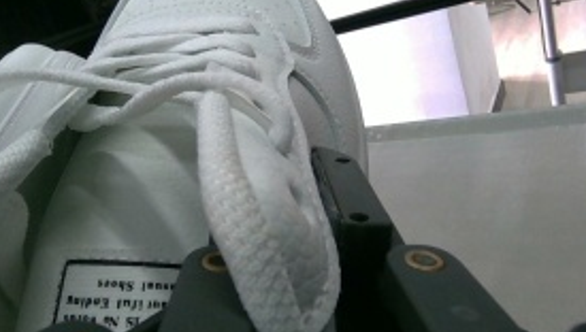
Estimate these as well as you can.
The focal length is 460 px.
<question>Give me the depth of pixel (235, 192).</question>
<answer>6.7 cm</answer>
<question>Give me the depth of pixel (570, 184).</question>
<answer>29.0 cm</answer>
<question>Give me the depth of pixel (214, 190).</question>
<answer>6.8 cm</answer>
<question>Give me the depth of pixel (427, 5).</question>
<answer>111.0 cm</answer>
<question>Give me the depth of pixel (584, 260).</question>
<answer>23.5 cm</answer>
